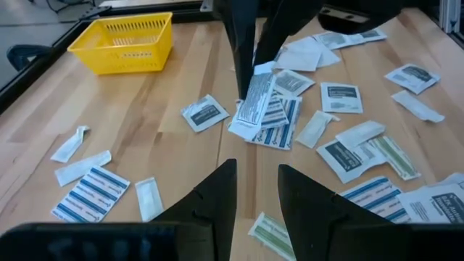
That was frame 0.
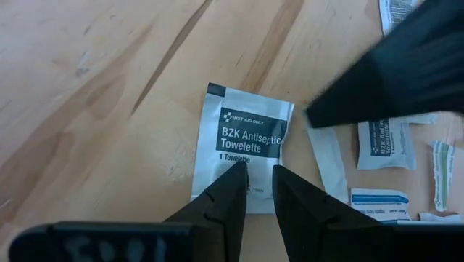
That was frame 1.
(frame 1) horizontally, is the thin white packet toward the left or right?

right

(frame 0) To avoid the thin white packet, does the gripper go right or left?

right

